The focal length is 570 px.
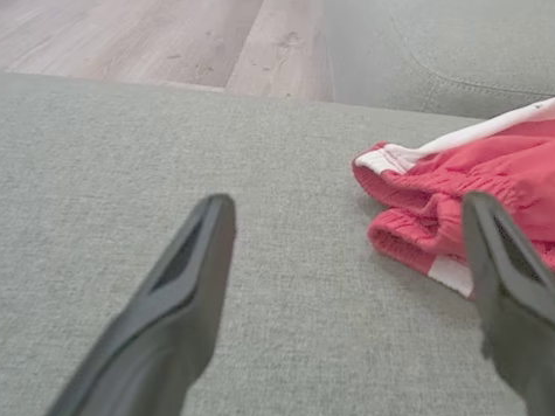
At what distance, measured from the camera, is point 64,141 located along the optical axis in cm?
32.9

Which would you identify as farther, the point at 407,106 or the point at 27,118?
the point at 407,106

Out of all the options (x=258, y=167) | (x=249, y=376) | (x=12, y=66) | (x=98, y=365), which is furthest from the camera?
(x=12, y=66)

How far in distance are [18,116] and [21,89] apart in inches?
1.91

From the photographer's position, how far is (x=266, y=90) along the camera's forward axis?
49.71 inches

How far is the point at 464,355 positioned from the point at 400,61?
48.8cm

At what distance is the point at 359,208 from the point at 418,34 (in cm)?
44.3

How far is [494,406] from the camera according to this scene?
0.635 ft

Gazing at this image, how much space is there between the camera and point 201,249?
0.301 ft

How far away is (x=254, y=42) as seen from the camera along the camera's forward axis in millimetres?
1502

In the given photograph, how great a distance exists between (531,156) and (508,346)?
174mm

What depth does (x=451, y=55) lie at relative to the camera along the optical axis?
60.0cm

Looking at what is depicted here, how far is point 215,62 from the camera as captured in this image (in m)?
1.371

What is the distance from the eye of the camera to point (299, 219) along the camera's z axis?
0.892ft

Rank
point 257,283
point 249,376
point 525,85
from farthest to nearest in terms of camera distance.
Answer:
point 525,85, point 257,283, point 249,376

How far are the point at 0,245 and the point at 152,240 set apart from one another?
2.41 inches

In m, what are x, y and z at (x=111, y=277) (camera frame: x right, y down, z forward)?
(-0.065, 0.027, 0.237)

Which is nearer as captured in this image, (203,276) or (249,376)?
(203,276)

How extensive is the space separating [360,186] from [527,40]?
1.438 feet

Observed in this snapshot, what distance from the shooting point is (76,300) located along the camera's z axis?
0.744 ft

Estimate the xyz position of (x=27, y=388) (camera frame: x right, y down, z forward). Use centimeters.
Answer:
(-8.0, 5.8, 19.7)

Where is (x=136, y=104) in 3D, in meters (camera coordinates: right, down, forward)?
(-0.093, -0.069, 0.388)
